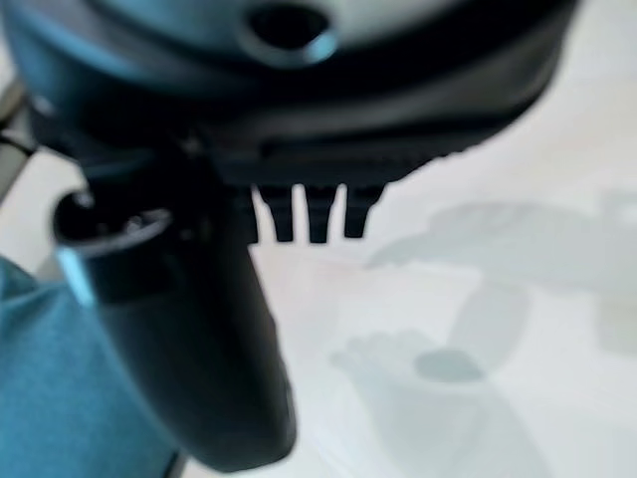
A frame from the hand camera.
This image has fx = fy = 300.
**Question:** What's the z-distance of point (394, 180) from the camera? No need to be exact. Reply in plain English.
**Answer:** The distance between the lens and point (394, 180) is 8 cm.

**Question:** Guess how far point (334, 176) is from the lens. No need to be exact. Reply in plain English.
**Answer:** The depth at point (334, 176) is 7 cm.

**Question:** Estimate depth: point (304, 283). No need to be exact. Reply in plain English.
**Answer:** The camera sees point (304, 283) at a depth of 39 cm.

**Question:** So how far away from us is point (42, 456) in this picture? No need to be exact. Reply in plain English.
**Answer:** The z-distance from the camera to point (42, 456) is 28 cm.

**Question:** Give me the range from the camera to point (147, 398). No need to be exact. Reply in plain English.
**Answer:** From the lens, point (147, 398) is about 7 cm away.

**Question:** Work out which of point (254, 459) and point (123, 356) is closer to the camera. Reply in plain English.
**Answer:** Between point (254, 459) and point (123, 356), the one more in the foreground is point (123, 356).

